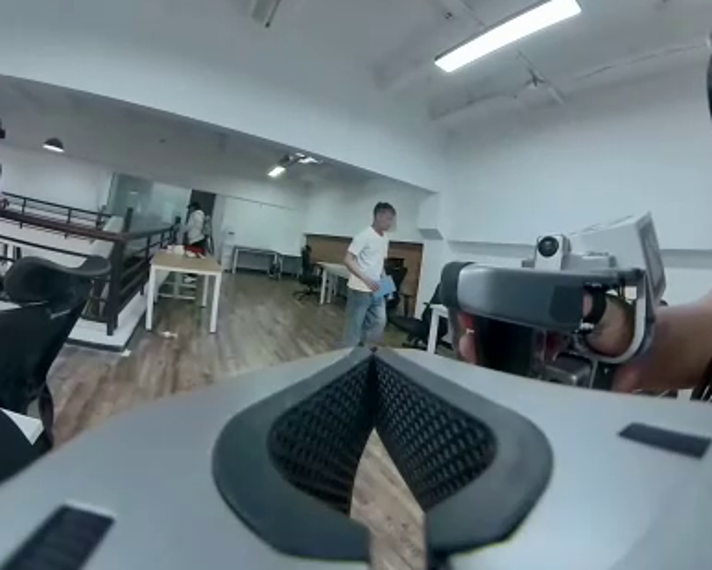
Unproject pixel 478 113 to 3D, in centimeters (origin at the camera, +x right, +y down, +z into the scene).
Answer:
(154.6, -206.9, 279.0)

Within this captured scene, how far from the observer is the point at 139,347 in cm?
226.9

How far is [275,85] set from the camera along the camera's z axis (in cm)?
222.4

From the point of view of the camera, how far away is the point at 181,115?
6.240 ft

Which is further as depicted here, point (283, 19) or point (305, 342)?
point (305, 342)

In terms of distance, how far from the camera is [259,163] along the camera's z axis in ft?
19.428

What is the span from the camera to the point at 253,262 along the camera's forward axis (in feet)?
22.350

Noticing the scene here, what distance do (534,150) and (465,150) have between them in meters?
0.976

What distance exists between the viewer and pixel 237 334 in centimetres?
322.8

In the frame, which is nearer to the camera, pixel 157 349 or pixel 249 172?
pixel 157 349

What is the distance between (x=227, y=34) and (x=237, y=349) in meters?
3.203

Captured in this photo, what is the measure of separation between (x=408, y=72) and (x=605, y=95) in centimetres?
209.3

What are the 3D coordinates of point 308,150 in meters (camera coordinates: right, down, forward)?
(-0.495, -1.346, 2.552)

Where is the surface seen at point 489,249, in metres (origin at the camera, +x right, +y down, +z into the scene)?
(1.596, -0.368, 3.090)

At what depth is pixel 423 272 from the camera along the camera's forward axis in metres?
3.994

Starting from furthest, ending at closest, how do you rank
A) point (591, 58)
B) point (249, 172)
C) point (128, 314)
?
1. point (249, 172)
2. point (128, 314)
3. point (591, 58)

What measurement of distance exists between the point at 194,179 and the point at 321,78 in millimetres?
4482

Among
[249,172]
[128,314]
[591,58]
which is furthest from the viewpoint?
[249,172]

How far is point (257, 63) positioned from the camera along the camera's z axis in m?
2.065

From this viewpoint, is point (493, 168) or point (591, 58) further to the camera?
point (493, 168)

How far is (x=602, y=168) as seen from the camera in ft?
6.109

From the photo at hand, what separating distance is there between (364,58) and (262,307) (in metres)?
4.013

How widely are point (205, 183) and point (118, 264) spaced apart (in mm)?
4295
